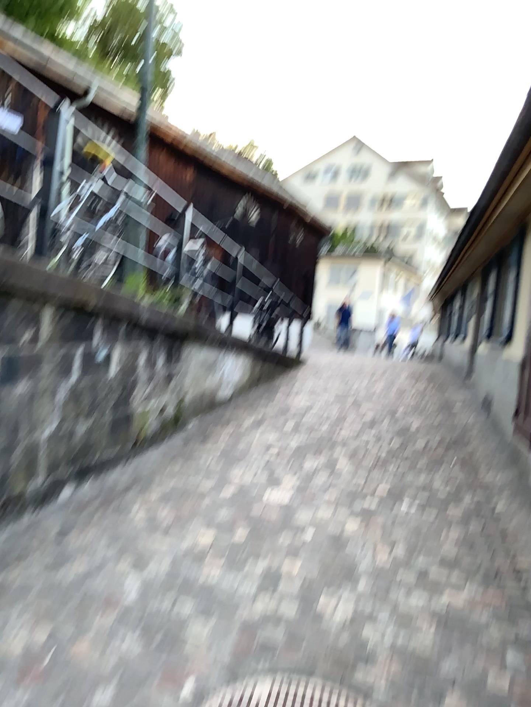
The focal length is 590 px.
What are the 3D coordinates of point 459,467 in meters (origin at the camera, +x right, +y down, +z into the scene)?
(1.57, 0.98, 4.75)

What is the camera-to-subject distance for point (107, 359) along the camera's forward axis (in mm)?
3938

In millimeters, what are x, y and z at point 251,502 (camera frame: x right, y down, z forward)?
(-79, 971, 3643)

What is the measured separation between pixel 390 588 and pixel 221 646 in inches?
36.5

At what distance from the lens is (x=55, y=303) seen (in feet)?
10.8

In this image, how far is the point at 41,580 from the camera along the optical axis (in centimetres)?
256

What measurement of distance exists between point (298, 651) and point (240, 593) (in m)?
0.44

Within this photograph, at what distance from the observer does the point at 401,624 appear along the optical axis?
248 cm

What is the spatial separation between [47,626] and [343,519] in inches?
71.7

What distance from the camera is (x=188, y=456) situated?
14.5 feet

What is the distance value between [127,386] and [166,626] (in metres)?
2.20

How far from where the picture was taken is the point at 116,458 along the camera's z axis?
418 centimetres

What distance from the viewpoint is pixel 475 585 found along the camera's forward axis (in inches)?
114

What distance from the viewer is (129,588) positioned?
100 inches

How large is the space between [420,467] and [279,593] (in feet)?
7.67

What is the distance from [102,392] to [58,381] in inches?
21.2

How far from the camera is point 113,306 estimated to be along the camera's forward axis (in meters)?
3.90

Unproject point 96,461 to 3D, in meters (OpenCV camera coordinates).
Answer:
(-1.12, 0.77, 3.94)
